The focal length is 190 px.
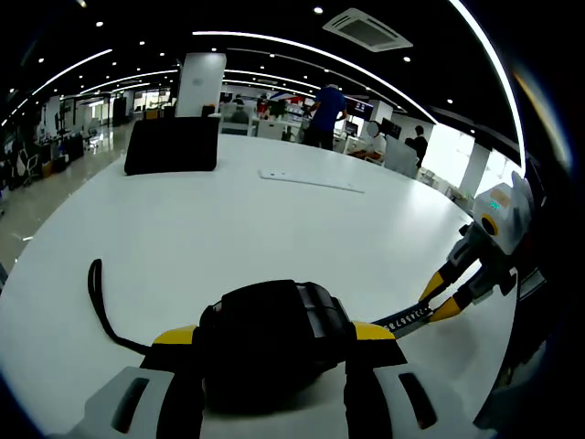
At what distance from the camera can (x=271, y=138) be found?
2.929 metres

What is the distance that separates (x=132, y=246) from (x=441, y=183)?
555.7 cm

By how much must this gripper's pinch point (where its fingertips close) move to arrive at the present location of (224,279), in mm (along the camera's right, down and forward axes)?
(-61, -11, 69)

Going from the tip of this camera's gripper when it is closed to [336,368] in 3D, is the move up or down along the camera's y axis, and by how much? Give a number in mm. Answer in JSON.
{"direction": "down", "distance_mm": 56}

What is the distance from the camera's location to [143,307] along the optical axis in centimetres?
13.2

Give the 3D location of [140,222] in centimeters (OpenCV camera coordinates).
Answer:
(-19.8, -1.2, 21.8)

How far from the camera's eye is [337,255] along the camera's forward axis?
0.830 feet

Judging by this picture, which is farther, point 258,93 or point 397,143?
point 258,93

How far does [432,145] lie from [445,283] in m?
6.438

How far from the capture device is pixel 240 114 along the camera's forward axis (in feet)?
7.967

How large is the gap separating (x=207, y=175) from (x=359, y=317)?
1.252ft

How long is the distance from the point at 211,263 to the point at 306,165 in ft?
1.641

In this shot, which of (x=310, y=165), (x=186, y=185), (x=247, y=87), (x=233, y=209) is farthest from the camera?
(x=247, y=87)

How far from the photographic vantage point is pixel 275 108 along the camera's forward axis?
3055 millimetres

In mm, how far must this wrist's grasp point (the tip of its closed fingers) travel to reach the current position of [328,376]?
68

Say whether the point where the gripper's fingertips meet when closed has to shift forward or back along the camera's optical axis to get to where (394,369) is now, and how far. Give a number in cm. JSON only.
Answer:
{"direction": "back", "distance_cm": 6.3}

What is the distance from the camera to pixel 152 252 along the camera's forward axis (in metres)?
0.185

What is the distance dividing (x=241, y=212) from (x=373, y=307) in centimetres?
22.3

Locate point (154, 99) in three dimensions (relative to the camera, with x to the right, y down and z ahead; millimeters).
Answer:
(-3867, -3990, 3851)

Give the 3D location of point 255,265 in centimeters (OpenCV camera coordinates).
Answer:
(-2.9, 3.7, 20.9)

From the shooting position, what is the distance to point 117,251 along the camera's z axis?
0.553ft

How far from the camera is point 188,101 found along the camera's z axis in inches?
152.99

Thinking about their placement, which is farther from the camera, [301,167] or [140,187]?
[301,167]

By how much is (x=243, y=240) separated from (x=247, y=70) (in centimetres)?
683.1

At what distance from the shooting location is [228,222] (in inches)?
10.32

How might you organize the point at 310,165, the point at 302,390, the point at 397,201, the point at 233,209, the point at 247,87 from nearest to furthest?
the point at 302,390 < the point at 233,209 < the point at 397,201 < the point at 310,165 < the point at 247,87

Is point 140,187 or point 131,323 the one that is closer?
point 131,323
